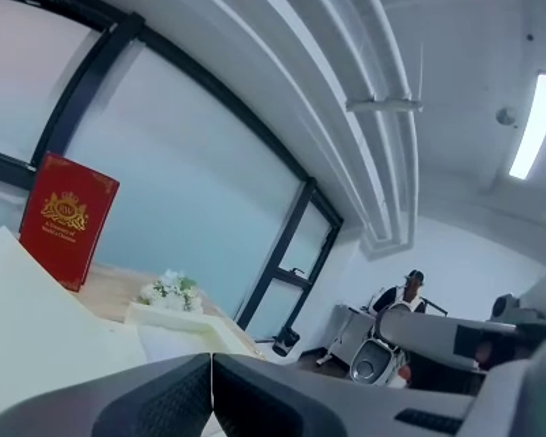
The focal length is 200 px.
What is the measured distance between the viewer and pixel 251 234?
158.4 cm

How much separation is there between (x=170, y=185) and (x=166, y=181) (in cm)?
3.3

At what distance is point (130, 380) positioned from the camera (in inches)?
1.97

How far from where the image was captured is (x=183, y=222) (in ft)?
3.714

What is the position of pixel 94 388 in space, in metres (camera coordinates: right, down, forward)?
(-0.058, 0.058, 0.038)

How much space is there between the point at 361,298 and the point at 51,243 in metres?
3.466

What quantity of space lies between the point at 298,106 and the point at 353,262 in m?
1.916

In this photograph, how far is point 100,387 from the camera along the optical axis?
0.040 m

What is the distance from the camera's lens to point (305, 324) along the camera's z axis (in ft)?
7.579

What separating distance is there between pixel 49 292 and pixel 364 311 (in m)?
3.180

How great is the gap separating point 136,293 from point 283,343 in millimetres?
2079

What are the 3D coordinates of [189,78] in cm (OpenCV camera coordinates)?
(-40.1, -79.6, 99.8)

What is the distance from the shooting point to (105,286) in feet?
1.276

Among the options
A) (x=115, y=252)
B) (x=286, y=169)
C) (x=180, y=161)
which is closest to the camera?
(x=115, y=252)

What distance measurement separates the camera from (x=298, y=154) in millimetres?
1630

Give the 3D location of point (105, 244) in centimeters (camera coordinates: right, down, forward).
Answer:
(-82.9, 10.5, 80.6)

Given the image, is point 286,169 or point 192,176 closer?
point 192,176

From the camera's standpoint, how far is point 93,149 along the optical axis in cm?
70.7

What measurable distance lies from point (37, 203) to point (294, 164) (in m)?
1.654

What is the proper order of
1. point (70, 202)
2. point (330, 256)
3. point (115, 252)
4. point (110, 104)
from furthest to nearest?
point (330, 256)
point (115, 252)
point (110, 104)
point (70, 202)

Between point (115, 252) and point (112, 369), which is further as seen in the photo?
point (115, 252)

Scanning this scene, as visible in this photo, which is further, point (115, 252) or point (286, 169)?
point (286, 169)

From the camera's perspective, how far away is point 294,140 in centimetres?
147.6
